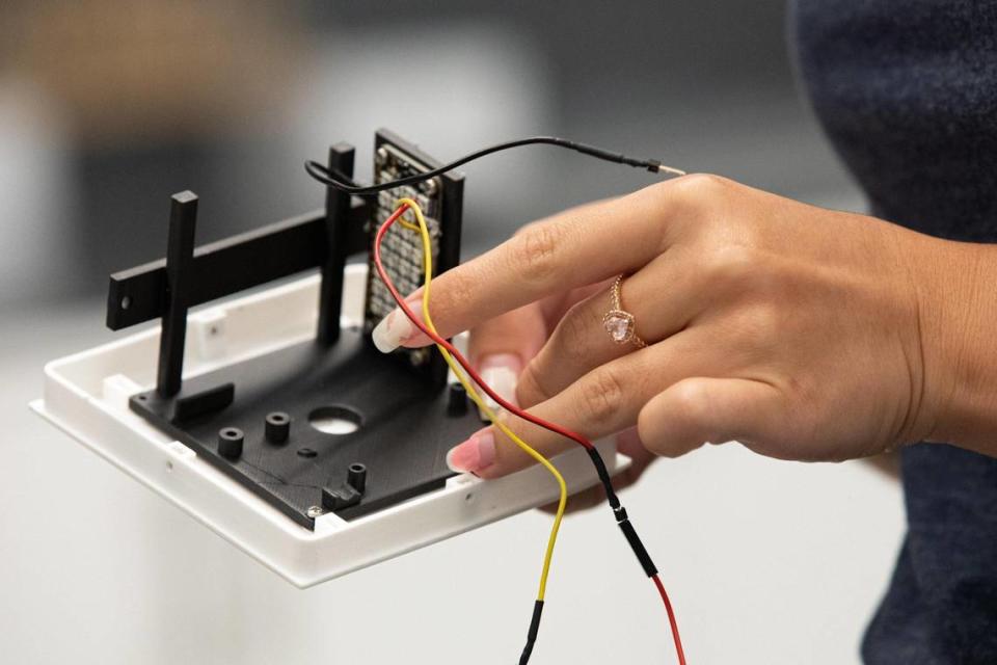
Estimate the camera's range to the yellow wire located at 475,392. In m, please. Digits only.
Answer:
0.621
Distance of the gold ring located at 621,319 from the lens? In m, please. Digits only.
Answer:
0.585
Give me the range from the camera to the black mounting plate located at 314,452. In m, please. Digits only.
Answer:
0.631
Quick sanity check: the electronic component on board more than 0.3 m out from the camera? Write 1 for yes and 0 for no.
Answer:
1
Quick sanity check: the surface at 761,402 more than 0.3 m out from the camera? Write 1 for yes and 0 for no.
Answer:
1
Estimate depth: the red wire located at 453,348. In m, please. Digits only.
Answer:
0.590
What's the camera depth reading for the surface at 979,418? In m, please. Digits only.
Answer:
0.576
